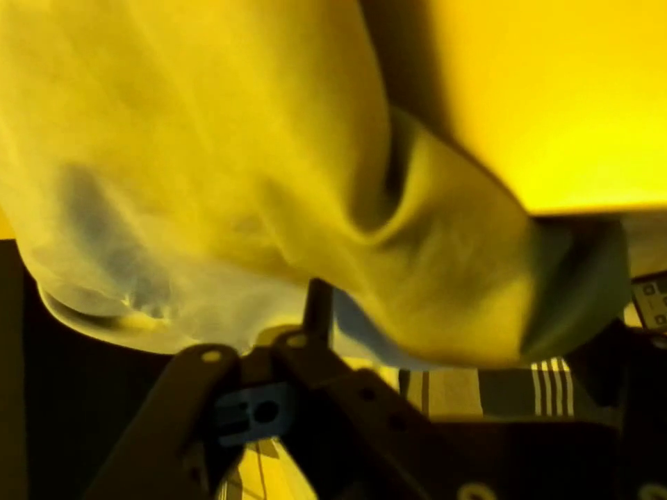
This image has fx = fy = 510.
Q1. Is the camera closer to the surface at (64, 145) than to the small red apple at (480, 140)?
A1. No small red apple in view.

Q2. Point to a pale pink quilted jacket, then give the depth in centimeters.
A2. Not in this picture.

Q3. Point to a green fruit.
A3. No green fruit in this image.

